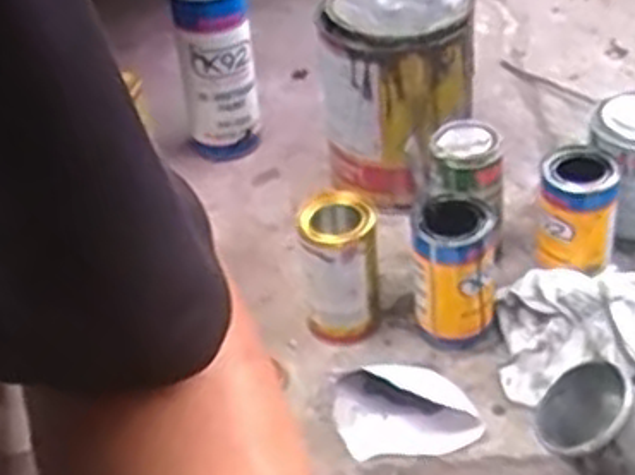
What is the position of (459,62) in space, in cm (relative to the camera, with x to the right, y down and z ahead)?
(14.2, -17.5, 101.5)

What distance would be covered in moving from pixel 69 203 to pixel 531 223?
866 mm

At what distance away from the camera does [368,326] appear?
96.7 centimetres

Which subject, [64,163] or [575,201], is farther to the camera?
[575,201]

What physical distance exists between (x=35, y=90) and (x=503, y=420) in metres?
0.69

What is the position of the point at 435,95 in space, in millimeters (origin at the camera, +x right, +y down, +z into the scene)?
(118, -143, 1020)

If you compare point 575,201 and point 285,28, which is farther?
point 285,28

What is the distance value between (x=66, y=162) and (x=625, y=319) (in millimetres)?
698

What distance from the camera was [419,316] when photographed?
0.94 meters

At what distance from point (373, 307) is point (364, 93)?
214mm

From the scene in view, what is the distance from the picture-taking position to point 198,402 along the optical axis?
1.056 feet

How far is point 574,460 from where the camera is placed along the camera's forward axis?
0.74m

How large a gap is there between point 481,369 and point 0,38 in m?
0.74

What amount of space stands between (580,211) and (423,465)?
0.885 feet

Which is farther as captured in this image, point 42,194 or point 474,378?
point 474,378

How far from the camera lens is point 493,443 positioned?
2.828ft

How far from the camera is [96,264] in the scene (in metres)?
0.28

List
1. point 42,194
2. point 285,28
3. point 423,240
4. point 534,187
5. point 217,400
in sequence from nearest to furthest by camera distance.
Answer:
point 42,194, point 217,400, point 423,240, point 534,187, point 285,28

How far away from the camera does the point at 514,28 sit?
1372 mm

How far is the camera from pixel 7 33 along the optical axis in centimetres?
22.8

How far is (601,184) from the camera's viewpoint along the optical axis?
90.9cm

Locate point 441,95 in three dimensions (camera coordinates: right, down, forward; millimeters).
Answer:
(125, -143, 1020)

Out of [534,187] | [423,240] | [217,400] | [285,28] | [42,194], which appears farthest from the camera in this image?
[285,28]
